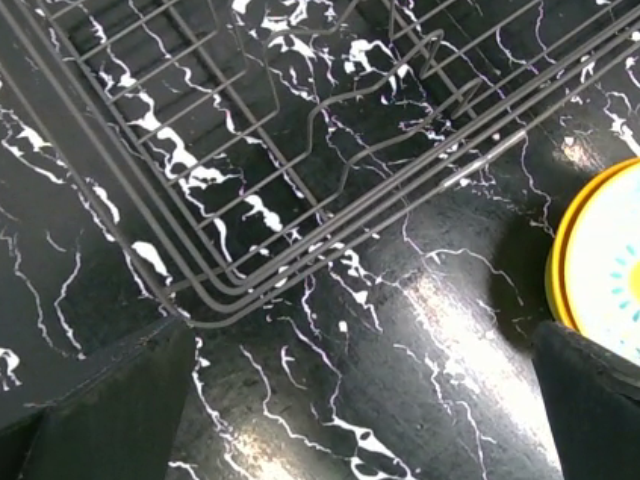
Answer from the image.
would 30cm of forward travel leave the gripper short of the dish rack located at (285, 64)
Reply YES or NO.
NO
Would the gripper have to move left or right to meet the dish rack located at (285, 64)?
left
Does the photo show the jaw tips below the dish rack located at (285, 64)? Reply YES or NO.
YES
